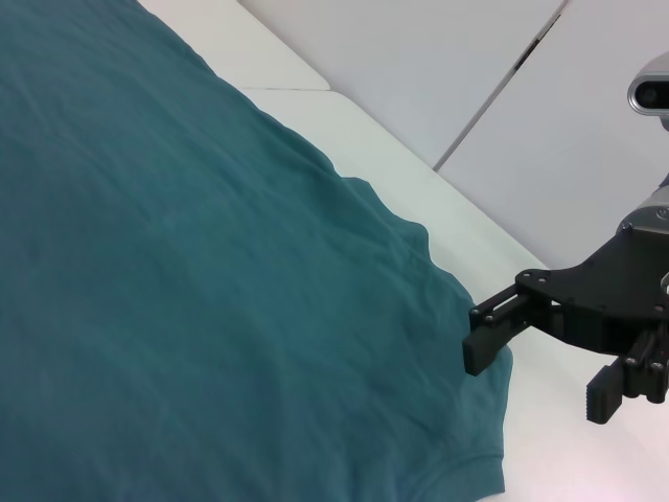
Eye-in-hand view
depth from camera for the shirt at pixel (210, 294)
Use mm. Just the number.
383
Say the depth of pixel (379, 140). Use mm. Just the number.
811
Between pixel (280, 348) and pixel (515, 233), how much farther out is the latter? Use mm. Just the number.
437
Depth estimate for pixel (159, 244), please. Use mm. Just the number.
391
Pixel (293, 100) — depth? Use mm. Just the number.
737
